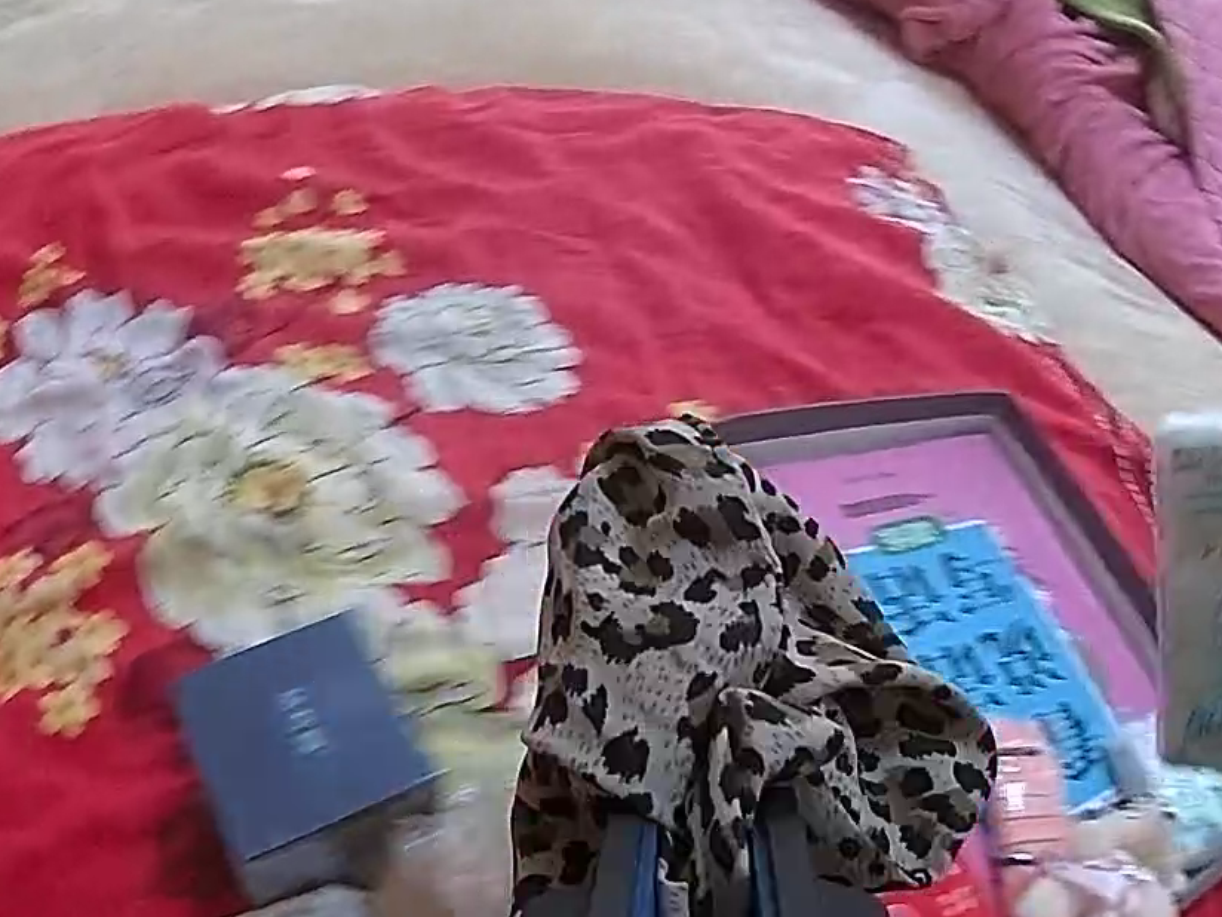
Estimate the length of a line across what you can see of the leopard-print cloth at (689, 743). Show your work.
Real size ≈ 6.9 cm
Edges: (519, 890), (865, 592)
Size in pixels = √((865 - 519)² + (890 - 592)²) = 457 px
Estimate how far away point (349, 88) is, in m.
0.572
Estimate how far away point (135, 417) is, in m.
0.388
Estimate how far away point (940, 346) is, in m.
0.579
